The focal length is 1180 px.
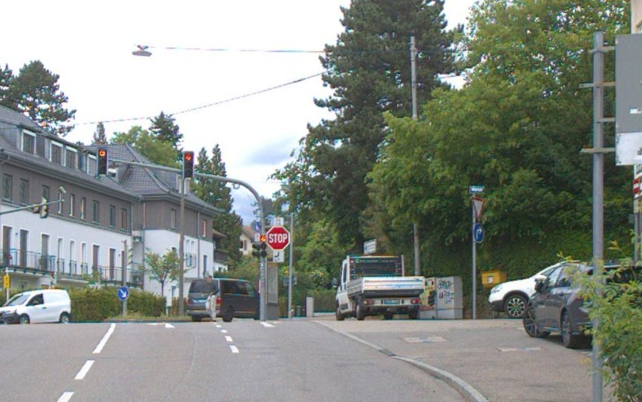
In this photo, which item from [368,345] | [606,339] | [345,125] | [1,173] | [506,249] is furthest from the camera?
[1,173]

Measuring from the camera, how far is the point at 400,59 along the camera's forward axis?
54.1 metres

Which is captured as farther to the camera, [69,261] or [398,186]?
[69,261]

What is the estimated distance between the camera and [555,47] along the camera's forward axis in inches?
1547

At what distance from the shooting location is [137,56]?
32.4 metres

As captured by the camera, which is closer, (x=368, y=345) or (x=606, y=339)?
(x=606, y=339)

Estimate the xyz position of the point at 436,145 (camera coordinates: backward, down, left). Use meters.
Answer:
(-39.96, -1.73, -3.85)

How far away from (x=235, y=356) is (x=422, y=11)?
119 feet

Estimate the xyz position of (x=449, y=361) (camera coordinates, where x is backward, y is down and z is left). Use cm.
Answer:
(-1857, 239, -200)

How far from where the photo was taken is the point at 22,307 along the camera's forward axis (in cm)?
5603

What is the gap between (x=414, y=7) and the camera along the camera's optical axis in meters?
54.7

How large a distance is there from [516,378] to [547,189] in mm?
23057

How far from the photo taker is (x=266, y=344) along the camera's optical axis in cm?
2289

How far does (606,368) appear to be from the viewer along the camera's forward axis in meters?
8.12

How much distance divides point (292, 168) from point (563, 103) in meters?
19.8

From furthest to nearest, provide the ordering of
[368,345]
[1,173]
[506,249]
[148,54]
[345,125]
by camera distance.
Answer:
1. [1,173]
2. [345,125]
3. [506,249]
4. [148,54]
5. [368,345]

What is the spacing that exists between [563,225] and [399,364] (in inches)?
813

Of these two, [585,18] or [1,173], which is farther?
[1,173]

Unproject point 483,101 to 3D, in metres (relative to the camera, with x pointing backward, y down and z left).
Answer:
(-38.24, -3.00, -5.14)

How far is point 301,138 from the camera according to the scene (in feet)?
184

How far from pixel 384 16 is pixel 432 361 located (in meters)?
38.2

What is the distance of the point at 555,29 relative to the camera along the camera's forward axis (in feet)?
135

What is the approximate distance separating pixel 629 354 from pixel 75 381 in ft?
30.6
